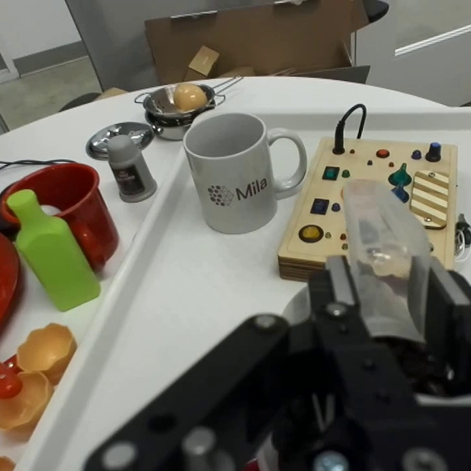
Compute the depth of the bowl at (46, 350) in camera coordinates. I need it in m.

~0.39 meters.

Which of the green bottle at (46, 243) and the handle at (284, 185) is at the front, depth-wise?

The green bottle.

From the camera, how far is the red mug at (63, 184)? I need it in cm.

~49 centimeters.

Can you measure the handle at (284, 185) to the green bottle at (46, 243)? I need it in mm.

~243 millimeters.

